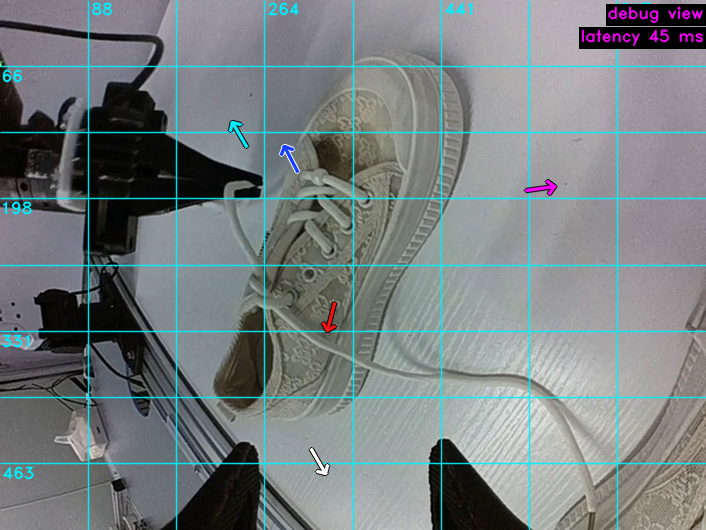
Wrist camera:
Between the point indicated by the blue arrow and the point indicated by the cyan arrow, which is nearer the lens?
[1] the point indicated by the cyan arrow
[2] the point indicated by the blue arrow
[2]
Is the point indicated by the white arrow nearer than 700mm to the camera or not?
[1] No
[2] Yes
[2]
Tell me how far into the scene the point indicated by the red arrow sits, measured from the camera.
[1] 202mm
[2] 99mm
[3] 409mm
[1]
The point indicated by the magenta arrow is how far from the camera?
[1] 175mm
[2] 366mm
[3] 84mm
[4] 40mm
[1]
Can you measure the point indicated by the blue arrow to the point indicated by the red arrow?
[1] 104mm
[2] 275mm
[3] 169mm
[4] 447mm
[3]
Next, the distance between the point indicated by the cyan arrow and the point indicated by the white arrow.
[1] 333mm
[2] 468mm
[1]
